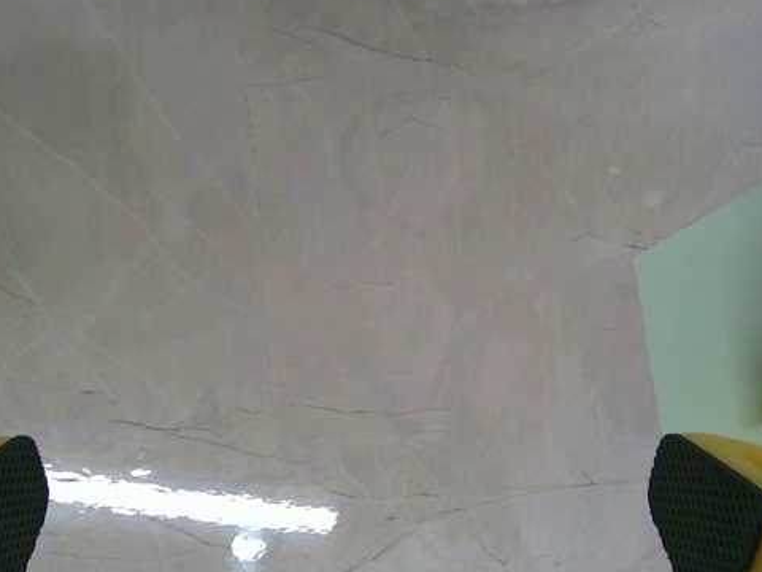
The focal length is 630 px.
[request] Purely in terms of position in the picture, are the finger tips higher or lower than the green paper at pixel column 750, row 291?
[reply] Lower.
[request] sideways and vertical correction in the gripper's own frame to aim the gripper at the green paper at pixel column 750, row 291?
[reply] 0.147 metres right, then 0.045 metres down.
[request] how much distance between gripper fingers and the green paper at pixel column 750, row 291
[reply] 0.196 metres.
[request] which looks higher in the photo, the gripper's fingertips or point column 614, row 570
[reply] The gripper's fingertips.
